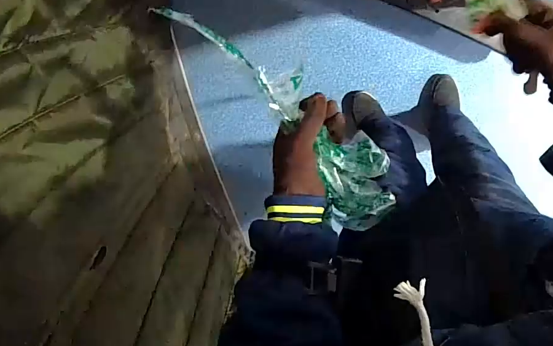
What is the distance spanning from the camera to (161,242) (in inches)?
36.90

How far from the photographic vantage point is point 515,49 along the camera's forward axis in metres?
0.299

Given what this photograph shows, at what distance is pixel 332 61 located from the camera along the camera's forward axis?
3.647ft

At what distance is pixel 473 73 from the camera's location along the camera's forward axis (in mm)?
1058

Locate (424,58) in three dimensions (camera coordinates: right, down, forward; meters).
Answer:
(0.440, -0.362, 1.072)

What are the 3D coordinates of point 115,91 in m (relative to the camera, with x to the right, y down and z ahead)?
(-0.415, -0.196, 0.873)

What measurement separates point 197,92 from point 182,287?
0.609 metres

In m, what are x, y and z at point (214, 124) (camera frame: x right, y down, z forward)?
(-0.211, -0.159, 1.249)

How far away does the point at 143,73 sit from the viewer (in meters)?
1.032

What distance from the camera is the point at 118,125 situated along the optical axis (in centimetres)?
90.2

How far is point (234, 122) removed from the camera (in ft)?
4.077

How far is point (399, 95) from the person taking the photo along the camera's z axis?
1135 millimetres

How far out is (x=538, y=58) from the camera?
27.8cm
